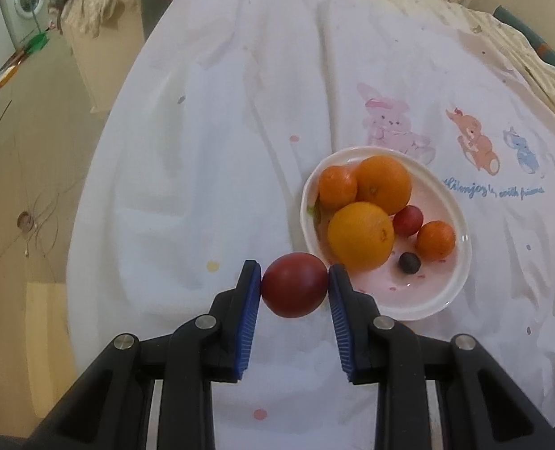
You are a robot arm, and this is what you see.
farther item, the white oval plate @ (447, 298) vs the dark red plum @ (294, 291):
the white oval plate
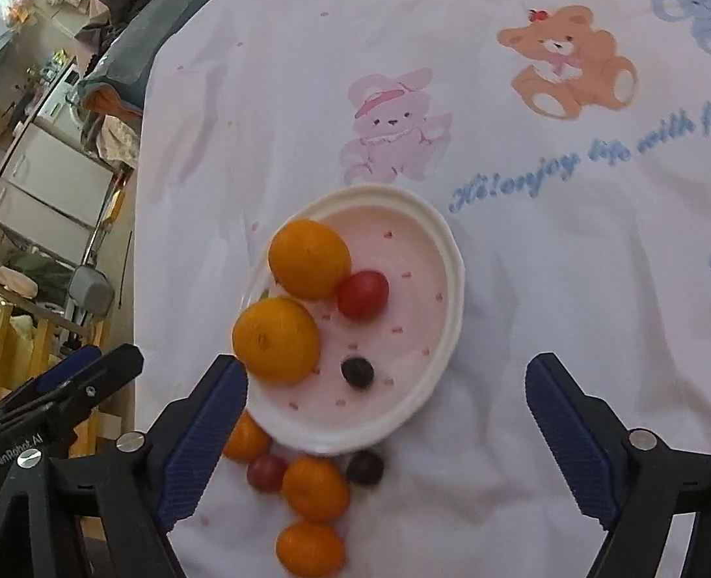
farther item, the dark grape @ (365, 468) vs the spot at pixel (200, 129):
the spot at pixel (200, 129)
